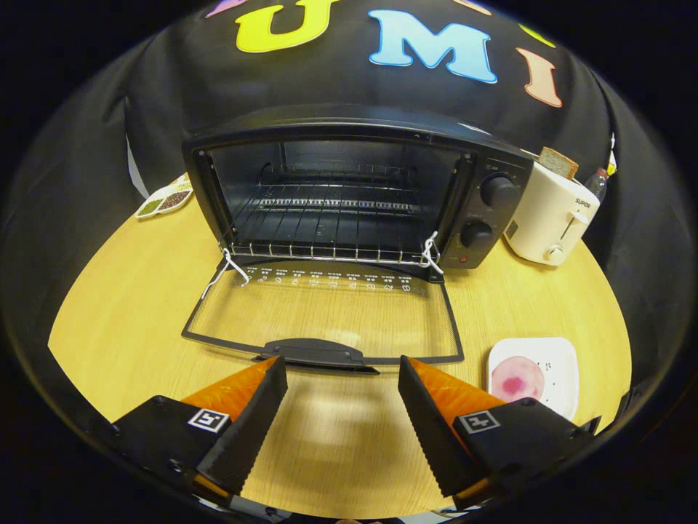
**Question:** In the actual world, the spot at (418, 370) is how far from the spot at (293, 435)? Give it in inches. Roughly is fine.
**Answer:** 5 in

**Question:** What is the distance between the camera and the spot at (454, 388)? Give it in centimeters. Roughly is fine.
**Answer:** 9 cm

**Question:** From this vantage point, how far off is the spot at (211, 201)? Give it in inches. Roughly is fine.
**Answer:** 8 in

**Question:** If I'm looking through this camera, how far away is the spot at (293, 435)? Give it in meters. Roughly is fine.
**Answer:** 0.14 m

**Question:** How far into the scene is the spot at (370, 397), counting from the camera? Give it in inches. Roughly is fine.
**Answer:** 7 in

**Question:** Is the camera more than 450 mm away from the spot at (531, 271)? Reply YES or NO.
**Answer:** NO

